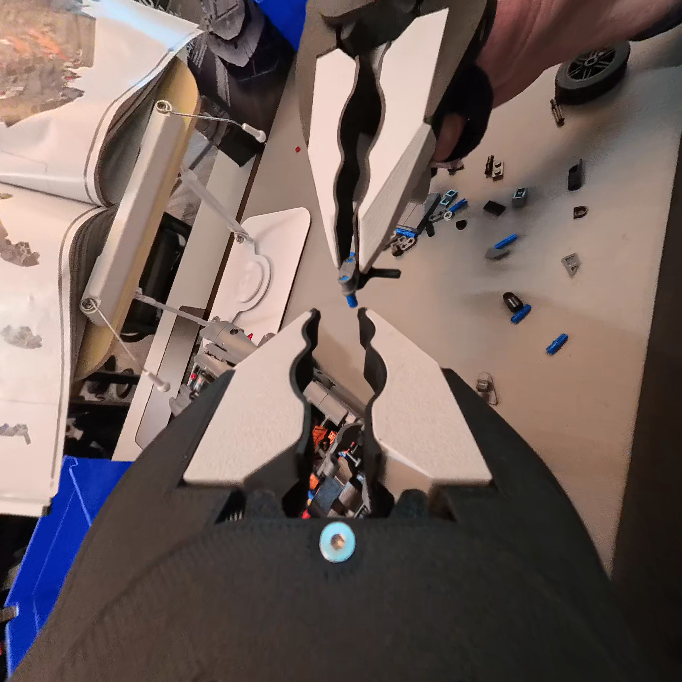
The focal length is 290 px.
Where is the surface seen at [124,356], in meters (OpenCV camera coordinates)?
(-1.892, 0.140, 2.509)

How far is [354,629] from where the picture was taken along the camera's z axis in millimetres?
40

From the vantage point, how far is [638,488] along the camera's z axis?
6.08 inches

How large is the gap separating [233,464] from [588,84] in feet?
1.105

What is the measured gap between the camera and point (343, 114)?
0.443 feet

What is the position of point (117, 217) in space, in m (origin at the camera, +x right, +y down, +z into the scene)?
(-0.191, -0.105, 0.245)

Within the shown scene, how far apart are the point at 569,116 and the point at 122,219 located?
1.235 feet

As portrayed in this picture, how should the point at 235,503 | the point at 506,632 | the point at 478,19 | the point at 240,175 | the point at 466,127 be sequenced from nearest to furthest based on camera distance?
the point at 506,632, the point at 235,503, the point at 478,19, the point at 466,127, the point at 240,175

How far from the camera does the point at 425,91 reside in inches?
4.58

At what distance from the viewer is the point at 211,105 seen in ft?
1.446

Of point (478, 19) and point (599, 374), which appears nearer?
point (478, 19)

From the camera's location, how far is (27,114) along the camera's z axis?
22.6cm

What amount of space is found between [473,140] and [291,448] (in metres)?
0.166

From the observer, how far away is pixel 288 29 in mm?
456

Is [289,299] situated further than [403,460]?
Yes

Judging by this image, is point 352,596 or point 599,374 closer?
point 352,596

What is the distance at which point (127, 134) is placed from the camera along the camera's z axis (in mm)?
259

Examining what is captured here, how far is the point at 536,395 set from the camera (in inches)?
7.82

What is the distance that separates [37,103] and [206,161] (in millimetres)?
2847

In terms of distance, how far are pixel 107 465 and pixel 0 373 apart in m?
0.250

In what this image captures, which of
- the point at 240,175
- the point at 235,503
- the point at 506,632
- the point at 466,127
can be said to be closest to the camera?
the point at 506,632

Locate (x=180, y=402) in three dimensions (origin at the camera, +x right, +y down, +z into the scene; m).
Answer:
(-0.161, 0.062, 0.288)

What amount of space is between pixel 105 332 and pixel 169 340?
0.298 meters
